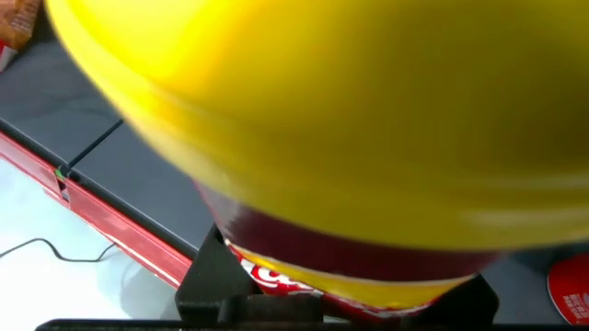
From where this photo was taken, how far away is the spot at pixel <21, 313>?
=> 110.2 centimetres
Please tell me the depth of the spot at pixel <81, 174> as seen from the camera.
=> 29.5 centimetres
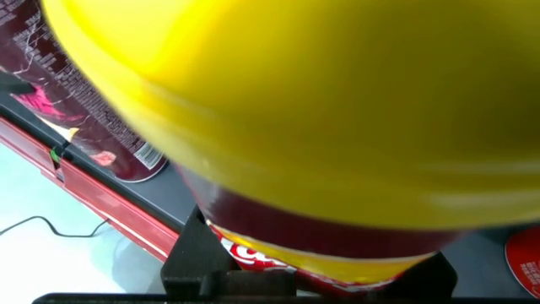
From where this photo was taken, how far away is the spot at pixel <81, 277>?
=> 111.0 centimetres
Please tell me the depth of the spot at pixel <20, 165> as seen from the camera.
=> 131.1 centimetres
